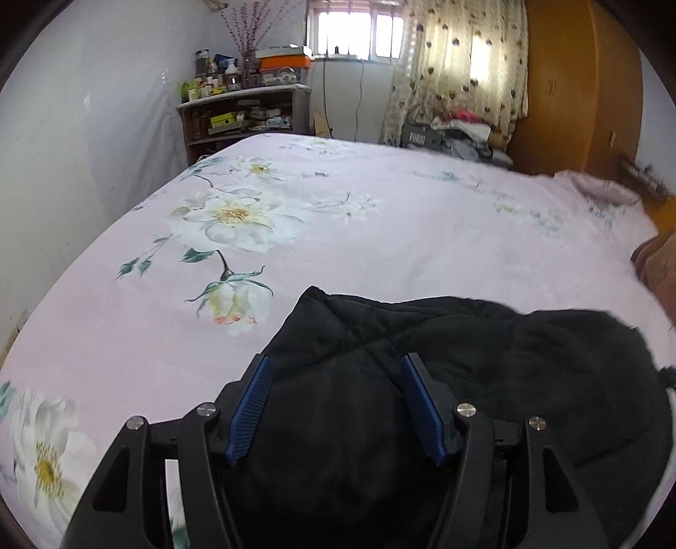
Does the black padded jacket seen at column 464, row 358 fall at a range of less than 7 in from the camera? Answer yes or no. yes
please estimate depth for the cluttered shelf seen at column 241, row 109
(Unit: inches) approx. 46 in
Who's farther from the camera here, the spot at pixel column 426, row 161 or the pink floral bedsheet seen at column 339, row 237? the spot at pixel column 426, row 161
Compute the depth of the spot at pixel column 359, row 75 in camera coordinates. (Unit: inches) approx. 47 in
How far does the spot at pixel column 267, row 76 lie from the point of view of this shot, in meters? approx. 1.10 m
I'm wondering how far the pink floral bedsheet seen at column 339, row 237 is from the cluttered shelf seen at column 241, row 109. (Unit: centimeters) approx. 140 cm
